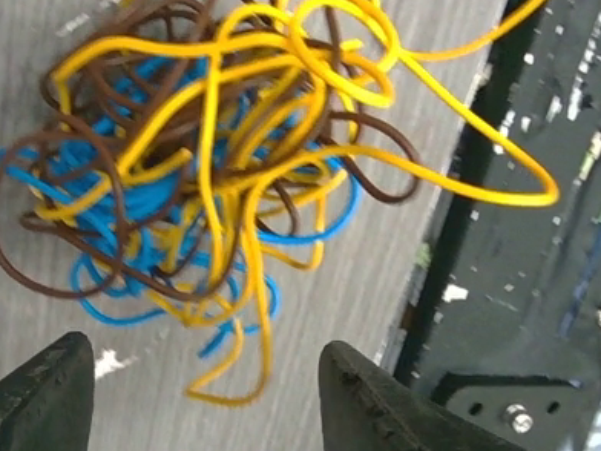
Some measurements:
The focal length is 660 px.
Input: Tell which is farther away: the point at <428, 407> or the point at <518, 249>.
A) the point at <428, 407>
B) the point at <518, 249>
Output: B)
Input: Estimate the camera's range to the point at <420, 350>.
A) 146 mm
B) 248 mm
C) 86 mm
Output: B)
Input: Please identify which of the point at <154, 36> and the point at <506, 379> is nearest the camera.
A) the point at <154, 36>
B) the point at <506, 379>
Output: A)
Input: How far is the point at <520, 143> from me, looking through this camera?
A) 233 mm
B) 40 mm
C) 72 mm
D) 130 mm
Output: A)
